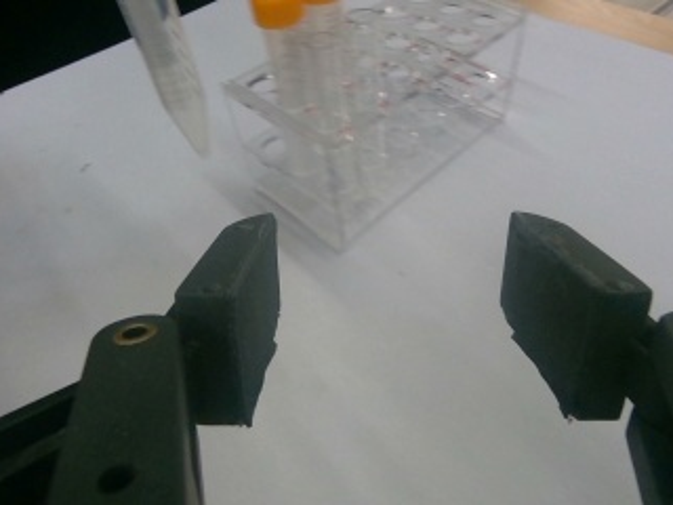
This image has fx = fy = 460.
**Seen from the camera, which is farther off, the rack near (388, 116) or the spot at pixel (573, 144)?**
It's the spot at pixel (573, 144).

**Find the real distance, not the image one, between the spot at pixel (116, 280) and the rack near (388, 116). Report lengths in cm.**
Roughly 17.0 centimetres.

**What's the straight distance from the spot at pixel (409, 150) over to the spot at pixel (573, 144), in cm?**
I'd say 10.4 centimetres.

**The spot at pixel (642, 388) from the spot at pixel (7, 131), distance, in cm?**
43.5 centimetres or so.

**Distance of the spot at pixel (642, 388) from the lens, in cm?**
Estimated at 7.1 centimetres.

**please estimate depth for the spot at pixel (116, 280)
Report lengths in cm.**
The spot at pixel (116, 280) sits about 25.6 centimetres away.

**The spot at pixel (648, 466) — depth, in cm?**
Around 6.5 centimetres.

